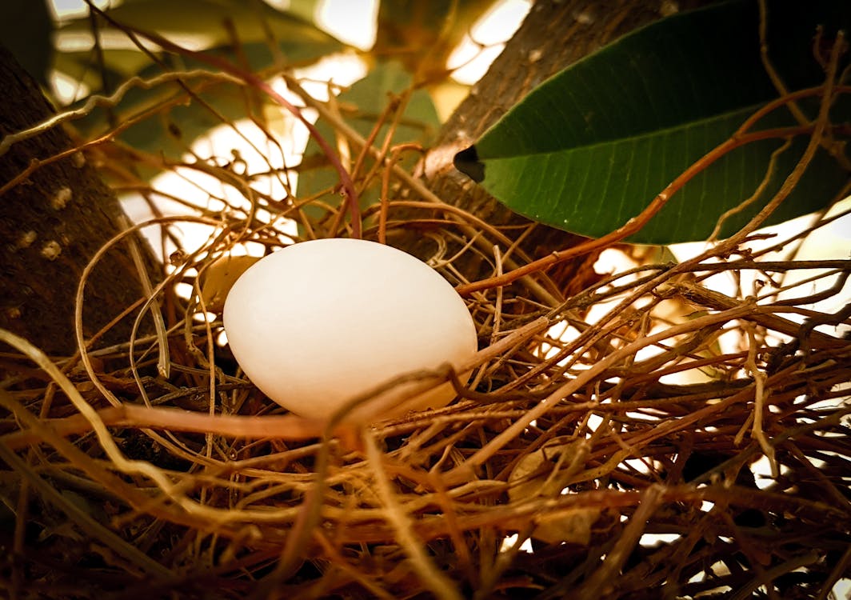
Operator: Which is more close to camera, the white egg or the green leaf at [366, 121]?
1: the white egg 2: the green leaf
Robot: 1: the white egg
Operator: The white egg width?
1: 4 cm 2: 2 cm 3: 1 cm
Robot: 2: 2 cm
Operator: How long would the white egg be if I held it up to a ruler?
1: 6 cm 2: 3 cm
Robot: 2: 3 cm
